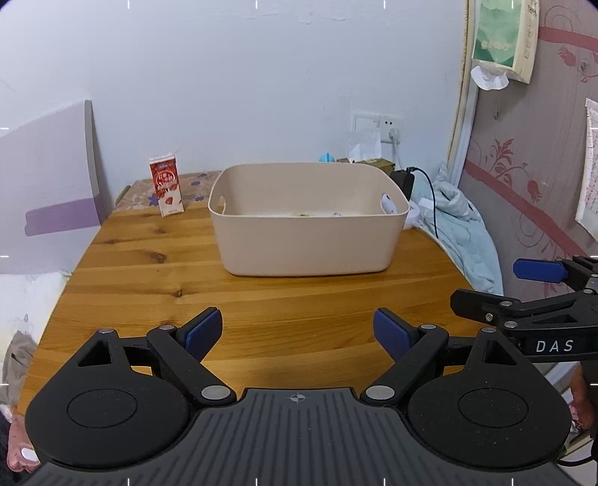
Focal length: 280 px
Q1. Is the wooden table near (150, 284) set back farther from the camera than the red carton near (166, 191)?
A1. Nope.

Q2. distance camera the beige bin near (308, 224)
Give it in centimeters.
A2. 35.9 centimetres.

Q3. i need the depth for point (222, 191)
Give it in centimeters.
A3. 47.1 centimetres.

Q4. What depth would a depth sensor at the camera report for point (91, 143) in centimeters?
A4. 61.6 centimetres.

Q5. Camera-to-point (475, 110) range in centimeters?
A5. 72.5 centimetres.

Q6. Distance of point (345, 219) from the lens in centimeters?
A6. 35.8 centimetres.

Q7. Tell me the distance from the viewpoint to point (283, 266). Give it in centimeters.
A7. 40.9 centimetres.

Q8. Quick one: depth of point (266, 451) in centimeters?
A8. 4.3 centimetres.

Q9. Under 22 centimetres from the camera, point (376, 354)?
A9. Nope.

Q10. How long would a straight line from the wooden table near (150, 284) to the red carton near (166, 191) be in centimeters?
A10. 23.5 centimetres.

